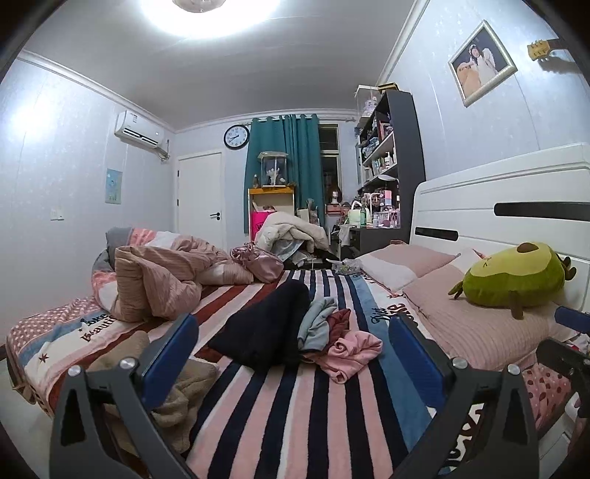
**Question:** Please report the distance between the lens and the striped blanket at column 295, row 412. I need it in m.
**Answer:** 0.329 meters

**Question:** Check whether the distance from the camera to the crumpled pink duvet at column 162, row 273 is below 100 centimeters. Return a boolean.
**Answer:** True

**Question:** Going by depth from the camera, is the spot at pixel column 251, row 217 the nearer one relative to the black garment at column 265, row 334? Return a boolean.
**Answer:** False

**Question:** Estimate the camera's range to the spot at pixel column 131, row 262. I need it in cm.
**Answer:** 57.2 centimeters

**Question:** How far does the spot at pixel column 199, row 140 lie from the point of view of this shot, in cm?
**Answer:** 322.0 centimeters

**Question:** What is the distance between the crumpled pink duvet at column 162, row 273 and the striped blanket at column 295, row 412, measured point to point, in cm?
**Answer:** 61.9 centimeters

